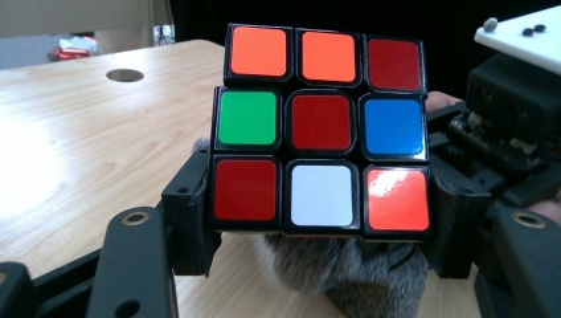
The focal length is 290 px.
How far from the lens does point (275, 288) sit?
200 millimetres

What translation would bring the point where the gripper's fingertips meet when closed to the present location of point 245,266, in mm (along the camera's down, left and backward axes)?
(72, 35, -96)

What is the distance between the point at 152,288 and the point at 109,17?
1.837 metres

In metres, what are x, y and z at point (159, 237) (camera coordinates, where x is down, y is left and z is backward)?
(0.018, 0.027, -0.064)

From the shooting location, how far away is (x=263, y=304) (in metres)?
0.189

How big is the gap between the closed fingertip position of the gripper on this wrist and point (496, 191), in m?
0.105

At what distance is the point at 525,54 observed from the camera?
12.9cm

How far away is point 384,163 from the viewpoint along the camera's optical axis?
0.279ft

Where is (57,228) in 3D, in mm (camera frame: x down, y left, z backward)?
(50, 158, -202)

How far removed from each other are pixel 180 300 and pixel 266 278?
5.8cm

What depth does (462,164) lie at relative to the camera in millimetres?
166

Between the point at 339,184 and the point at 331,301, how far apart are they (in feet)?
0.493

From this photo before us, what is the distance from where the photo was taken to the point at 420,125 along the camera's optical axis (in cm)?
8.7

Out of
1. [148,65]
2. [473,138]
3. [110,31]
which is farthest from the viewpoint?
[110,31]

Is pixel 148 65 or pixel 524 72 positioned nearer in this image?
pixel 524 72

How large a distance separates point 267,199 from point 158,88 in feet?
1.247

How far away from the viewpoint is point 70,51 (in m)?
1.744

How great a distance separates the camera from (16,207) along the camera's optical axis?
8.28 inches

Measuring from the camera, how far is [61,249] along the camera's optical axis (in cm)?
19.1

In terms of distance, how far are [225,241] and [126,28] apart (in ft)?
5.757

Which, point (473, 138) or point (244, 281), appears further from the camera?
point (244, 281)

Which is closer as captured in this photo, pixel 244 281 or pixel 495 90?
pixel 495 90

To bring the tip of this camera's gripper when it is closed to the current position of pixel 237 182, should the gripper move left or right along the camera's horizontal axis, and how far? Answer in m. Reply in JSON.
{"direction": "left", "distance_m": 0.023}

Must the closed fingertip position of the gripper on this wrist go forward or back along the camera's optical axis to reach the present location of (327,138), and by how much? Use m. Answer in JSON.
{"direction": "back", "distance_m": 0.028}

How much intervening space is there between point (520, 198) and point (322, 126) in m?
0.119

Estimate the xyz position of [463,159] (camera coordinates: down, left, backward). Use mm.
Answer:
(1, -107, -165)

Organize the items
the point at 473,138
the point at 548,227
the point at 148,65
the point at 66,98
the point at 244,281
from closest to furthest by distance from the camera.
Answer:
the point at 548,227 < the point at 473,138 < the point at 244,281 < the point at 66,98 < the point at 148,65
